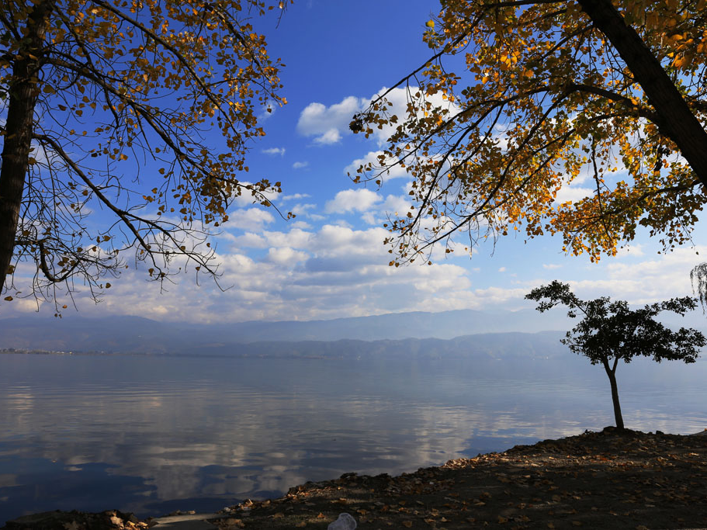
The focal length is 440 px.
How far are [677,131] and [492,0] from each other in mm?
5378

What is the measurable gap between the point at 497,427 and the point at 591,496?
81.7 ft

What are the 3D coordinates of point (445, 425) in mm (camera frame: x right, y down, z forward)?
(6802, 11991, 32803)

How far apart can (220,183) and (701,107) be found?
32.7 ft

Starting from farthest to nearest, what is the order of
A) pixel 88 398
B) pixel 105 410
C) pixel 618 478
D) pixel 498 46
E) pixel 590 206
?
pixel 88 398 > pixel 105 410 > pixel 590 206 > pixel 618 478 > pixel 498 46

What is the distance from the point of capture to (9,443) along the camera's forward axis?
25.1m

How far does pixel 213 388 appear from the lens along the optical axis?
6797 cm

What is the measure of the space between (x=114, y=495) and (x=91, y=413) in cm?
2611

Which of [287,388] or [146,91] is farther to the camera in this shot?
[287,388]

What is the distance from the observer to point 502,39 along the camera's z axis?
329 inches

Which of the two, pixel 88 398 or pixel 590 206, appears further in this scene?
pixel 88 398

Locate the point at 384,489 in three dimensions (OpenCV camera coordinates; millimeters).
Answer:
(715, 5231, 10216)

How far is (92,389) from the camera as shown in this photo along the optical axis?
201ft

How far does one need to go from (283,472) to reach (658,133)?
59.7ft

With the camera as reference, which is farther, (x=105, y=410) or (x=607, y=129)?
(x=105, y=410)

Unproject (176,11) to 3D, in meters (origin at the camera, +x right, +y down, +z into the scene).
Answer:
(-3.54, -5.07, 8.66)

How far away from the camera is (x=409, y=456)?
22.0 meters

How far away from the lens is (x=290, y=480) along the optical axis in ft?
57.8

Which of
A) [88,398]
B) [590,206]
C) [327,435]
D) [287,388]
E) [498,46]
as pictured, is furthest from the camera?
[287,388]

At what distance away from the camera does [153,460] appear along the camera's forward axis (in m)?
21.4

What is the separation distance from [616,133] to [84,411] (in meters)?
44.4

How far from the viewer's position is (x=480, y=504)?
8.96m

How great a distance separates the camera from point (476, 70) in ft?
28.7
